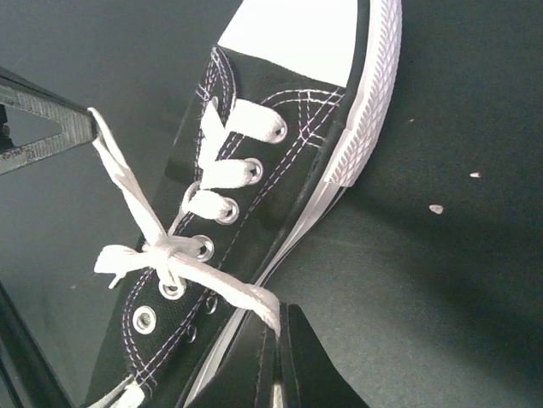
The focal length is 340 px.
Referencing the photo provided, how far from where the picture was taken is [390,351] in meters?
0.129

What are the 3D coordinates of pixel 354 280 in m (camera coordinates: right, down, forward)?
(0.034, 0.032, 0.139)

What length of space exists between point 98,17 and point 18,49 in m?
0.156

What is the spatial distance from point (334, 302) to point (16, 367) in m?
0.293

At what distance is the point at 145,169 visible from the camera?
8.64 inches

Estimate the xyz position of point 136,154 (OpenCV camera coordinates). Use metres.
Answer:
(-0.092, -0.034, 0.226)

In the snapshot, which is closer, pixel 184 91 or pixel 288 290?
pixel 288 290

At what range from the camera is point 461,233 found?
0.121 m

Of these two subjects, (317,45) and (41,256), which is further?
(41,256)

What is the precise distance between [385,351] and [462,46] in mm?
121

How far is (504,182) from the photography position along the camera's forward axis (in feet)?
0.379

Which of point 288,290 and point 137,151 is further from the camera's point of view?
point 137,151

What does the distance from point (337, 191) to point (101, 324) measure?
194mm

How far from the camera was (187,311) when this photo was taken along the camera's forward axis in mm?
119

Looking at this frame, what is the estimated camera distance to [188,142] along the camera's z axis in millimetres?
157

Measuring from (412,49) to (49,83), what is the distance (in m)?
0.322

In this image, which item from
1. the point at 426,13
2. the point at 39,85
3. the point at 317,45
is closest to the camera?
the point at 317,45

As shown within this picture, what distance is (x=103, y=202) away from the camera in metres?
0.240

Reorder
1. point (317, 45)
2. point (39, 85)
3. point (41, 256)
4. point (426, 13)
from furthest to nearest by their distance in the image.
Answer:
point (39, 85)
point (41, 256)
point (426, 13)
point (317, 45)

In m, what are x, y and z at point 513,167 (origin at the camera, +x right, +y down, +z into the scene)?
(0.083, -0.013, 0.115)

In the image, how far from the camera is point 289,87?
11.3 centimetres

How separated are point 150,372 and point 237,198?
71 millimetres

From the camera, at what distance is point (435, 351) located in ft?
0.397
